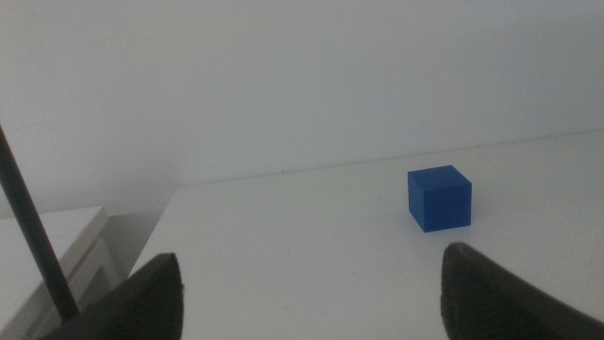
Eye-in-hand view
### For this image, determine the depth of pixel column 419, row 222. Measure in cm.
Approximately 45.2 cm.

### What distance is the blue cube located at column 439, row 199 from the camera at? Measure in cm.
Approximately 42.5 cm.

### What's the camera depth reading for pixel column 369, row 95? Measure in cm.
Approximately 59.1 cm.

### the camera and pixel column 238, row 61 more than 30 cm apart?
Yes.

